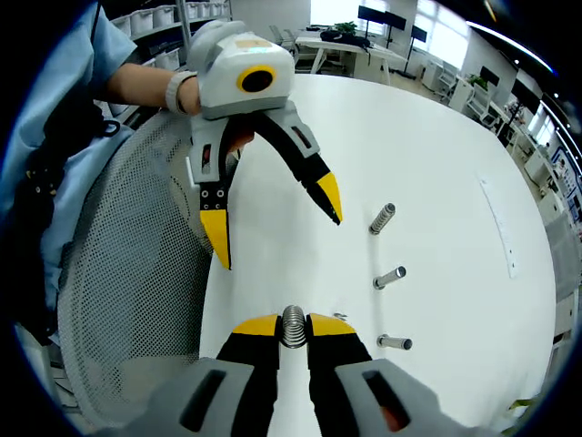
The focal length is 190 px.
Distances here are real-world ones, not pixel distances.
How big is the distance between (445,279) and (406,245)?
0.293ft

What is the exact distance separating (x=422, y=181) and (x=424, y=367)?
0.318 metres

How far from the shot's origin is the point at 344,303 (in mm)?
212

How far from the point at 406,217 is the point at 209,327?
321mm

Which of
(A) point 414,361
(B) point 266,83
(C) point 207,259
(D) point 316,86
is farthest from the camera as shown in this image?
(D) point 316,86

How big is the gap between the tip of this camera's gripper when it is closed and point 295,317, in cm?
1.8

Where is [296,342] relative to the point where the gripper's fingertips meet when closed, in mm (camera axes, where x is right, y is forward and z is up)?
(-3, -33, -3)

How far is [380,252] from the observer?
241mm

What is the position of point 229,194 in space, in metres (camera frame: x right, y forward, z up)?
(-0.102, 0.288, 0.049)

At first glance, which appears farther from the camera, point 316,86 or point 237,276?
point 316,86

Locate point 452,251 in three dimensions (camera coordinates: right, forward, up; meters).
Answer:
(0.260, 0.237, -0.043)

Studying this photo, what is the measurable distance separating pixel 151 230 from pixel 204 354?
173 millimetres

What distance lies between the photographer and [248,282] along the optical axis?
0.737 feet

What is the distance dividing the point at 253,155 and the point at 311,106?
22.6 cm

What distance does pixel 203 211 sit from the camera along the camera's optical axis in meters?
0.143

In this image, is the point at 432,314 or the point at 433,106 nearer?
the point at 432,314

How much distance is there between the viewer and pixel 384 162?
32.3 cm

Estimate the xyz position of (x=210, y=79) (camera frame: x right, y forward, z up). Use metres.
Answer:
(-0.058, 0.095, 0.101)

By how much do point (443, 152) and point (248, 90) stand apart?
19.21 inches

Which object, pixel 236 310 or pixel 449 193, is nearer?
pixel 236 310

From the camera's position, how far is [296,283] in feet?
0.737

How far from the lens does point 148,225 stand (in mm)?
200

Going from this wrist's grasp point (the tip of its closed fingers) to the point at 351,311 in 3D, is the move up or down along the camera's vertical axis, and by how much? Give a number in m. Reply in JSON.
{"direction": "down", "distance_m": 0.041}

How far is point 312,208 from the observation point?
0.273m

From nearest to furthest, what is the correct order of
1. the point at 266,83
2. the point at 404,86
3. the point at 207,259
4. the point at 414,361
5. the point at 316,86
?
1. the point at 266,83
2. the point at 414,361
3. the point at 207,259
4. the point at 316,86
5. the point at 404,86

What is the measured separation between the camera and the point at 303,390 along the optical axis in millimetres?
162

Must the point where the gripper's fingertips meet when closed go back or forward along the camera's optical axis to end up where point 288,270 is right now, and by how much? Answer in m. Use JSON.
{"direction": "forward", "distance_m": 0.106}
